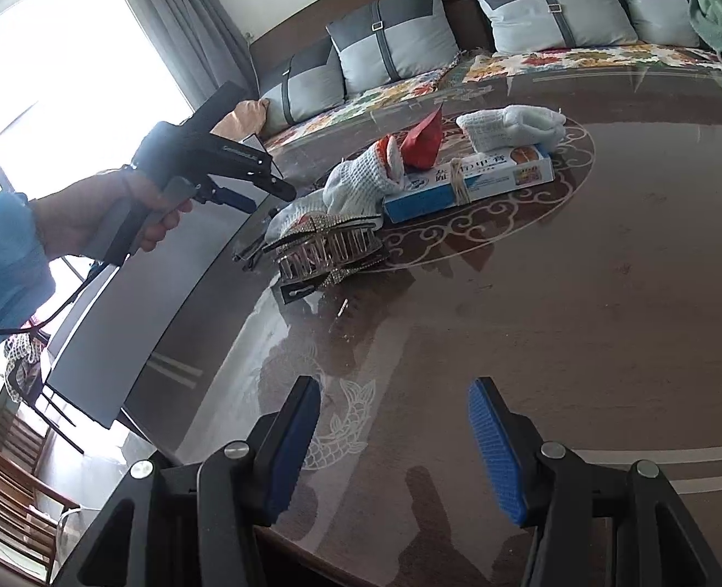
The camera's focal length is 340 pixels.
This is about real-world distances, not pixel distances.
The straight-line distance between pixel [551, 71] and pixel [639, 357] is fifty-eight centimetres.
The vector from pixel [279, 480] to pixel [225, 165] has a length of twenty-eight centimetres.
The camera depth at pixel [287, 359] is twenty-four centimetres.
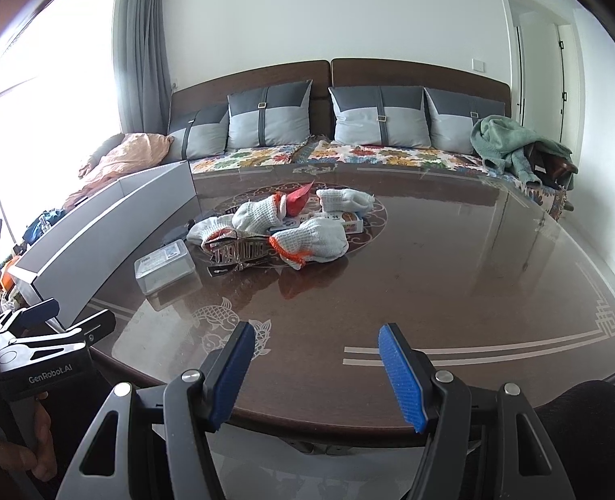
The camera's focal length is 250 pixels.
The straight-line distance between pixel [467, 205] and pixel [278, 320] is forty-six centimetres.
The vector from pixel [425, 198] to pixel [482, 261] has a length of twenty-three centimetres.
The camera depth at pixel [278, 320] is twenty-six centimetres.
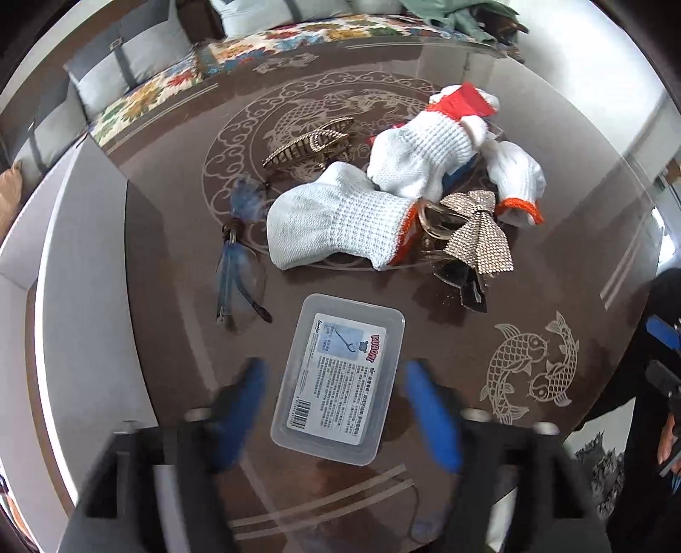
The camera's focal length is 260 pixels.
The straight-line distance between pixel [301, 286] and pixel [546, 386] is twenty-one centimetres.
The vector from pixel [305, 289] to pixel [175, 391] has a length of thirteen centimetres.
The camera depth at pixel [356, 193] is seventeen centimetres.
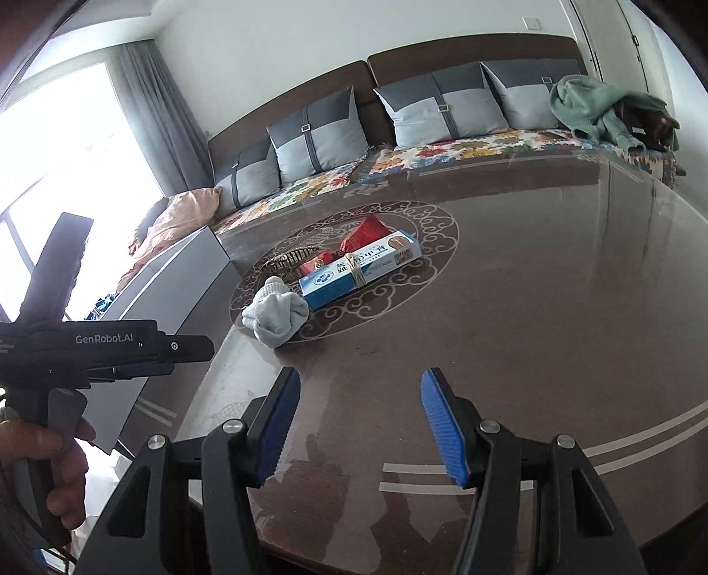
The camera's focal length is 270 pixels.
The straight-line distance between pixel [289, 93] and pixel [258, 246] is one hundred thirty-six centimetres.
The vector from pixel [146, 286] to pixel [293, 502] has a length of forty-two centimetres.
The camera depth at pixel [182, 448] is seven centimetres.
